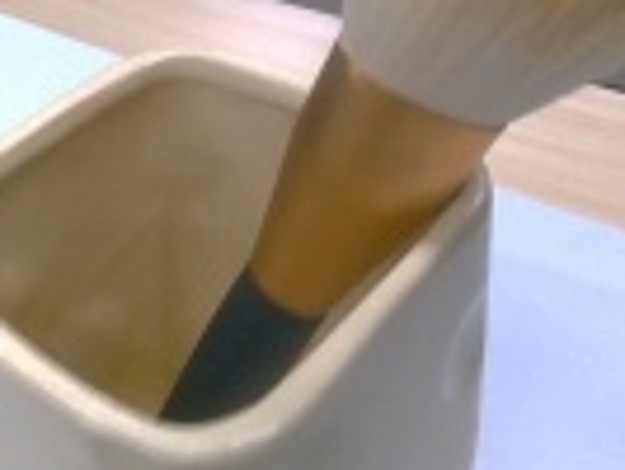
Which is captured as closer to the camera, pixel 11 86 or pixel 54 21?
pixel 11 86

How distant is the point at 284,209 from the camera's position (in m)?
0.169

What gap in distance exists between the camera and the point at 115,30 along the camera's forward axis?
1.499 ft

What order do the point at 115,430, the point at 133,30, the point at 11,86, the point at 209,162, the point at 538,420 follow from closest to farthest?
the point at 115,430 < the point at 209,162 < the point at 538,420 < the point at 11,86 < the point at 133,30

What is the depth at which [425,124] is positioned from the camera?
0.497ft

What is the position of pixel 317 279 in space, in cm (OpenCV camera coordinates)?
(0.0, 0.7, 16.9)

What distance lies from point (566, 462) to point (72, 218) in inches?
5.25

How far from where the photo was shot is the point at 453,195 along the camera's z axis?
0.545 ft

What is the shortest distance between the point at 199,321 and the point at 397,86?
0.109m

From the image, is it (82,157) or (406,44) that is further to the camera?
(82,157)

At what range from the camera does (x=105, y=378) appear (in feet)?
0.760

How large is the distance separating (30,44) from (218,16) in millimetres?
92

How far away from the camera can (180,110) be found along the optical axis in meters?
0.205

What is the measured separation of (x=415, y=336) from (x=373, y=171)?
0.025 meters

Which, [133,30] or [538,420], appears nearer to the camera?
[538,420]

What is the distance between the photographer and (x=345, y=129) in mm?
156

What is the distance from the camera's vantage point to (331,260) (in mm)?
167

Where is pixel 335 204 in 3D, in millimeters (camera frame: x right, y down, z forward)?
(3, -5, 162)

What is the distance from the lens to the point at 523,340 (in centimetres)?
28.7

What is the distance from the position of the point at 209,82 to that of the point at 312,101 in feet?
0.148

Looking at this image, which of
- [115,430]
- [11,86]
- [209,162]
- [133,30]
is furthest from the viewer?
[133,30]

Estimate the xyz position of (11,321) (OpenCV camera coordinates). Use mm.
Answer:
(-59, 17, 198)

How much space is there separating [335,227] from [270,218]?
15 mm
